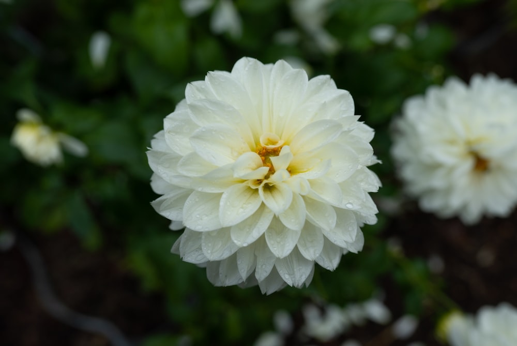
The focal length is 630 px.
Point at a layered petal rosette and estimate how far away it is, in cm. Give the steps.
Position in the image: (265, 175)
Edge pixels: (211, 72), (310, 279)
Size in pixels = √((310 - 211)² + (279 - 72)²) = 229 px
Physical size ≈ 10.1 cm
Depth = focal length × physical size / size in pixels = 630 × 10.1 / 229 = 27.8 cm
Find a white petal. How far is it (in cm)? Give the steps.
Position in the image: (237, 97)
Edge pixels: (213, 71), (262, 131)
Size in pixels = √((262 - 213)² + (131 - 71)²) = 77 px
Physical size ≈ 3.4 cm
Depth = focal length × physical size / size in pixels = 630 × 3.4 / 77 = 27.8 cm
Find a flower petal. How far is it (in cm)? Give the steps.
Position in the image: (218, 144)
Edge pixels: (189, 139), (249, 150)
Size in pixels = √((249 - 189)² + (150 - 139)²) = 61 px
Physical size ≈ 2.6 cm
Depth = focal length × physical size / size in pixels = 630 × 2.6 / 61 = 26.9 cm
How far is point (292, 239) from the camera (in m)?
0.27
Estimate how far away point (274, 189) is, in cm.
28.3
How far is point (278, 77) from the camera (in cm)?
28.5
